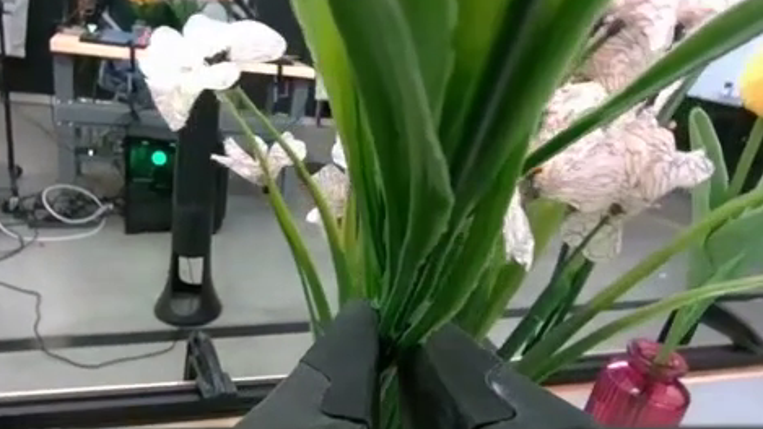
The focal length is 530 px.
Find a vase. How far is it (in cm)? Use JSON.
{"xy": [638, 395], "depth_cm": 31.9}
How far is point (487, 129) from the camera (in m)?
0.081
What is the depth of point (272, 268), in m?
2.542
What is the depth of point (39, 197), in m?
2.661
